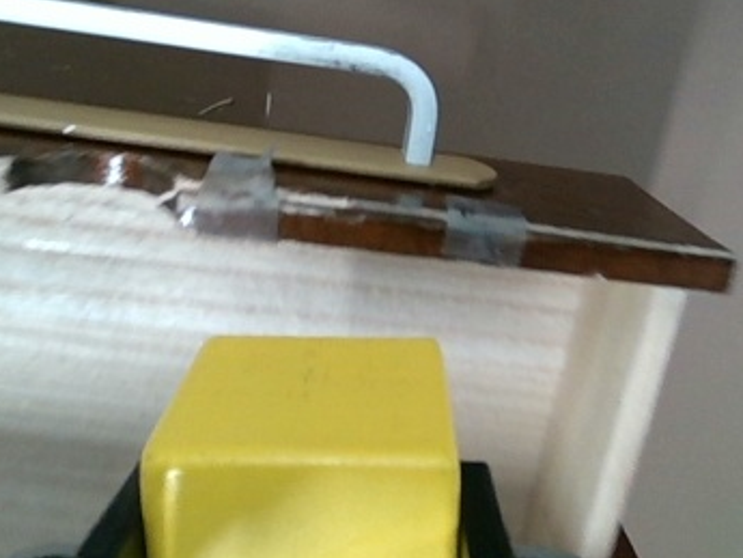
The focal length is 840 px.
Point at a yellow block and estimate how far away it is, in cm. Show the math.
Position in the image: (302, 490)
Edge pixels: (147, 527), (457, 527)
Size in the image = 457 − 147 = 310 px
Physical size ≈ 4.8 cm
Depth = focal length × physical size / size in the image = 840 × 4.8 / 310 = 13.0 cm
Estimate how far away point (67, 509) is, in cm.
31.0
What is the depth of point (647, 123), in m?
0.397
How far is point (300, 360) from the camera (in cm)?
16.1
